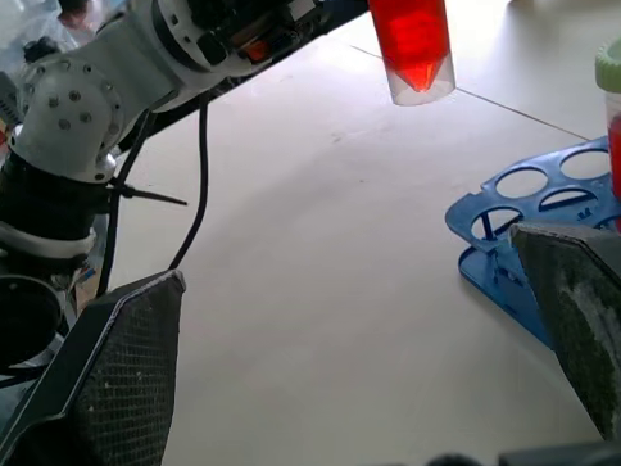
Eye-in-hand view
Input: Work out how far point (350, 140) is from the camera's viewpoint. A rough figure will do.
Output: 50 centimeters.
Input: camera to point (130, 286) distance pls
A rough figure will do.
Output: 8 centimeters.
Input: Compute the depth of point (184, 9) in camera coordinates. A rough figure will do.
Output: 24 centimeters.
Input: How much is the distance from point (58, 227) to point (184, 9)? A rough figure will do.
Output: 14 centimeters.
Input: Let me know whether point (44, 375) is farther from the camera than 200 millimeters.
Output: No.
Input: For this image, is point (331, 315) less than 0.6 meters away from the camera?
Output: Yes.
